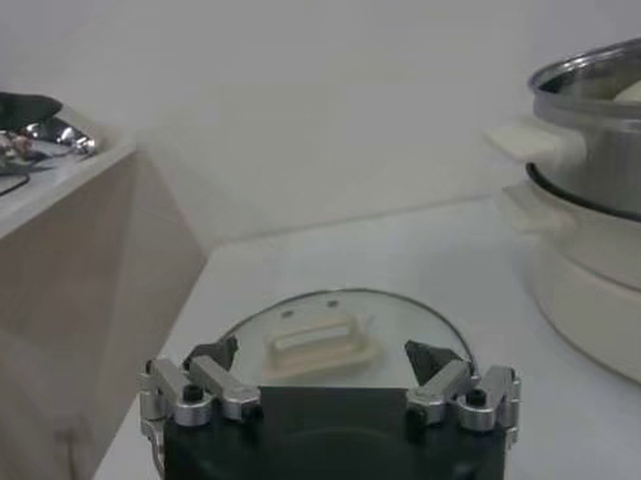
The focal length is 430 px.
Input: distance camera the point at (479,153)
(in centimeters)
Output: 65.7cm.
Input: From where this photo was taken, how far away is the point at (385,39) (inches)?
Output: I'd estimate 23.5in.
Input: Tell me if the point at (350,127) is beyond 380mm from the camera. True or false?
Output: True
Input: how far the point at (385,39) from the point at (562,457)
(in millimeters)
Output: They're about 525mm apart.
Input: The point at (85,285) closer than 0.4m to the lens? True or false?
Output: False
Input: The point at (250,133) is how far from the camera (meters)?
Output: Roughly 0.662m.
